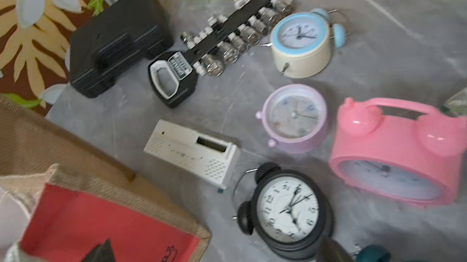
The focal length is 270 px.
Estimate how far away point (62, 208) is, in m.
0.202
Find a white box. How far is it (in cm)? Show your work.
Location: (192, 154)
Opposite edges: (184, 169), (202, 133)
Size in pixels = √((202 − 184)² + (169 − 133)²) = 40 px
True size ≈ 5.8 cm
Depth = focal length × true size / size in pixels = 270 × 5.8 / 40 = 39.1 cm
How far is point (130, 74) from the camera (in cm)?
60.4
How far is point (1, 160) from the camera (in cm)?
24.8
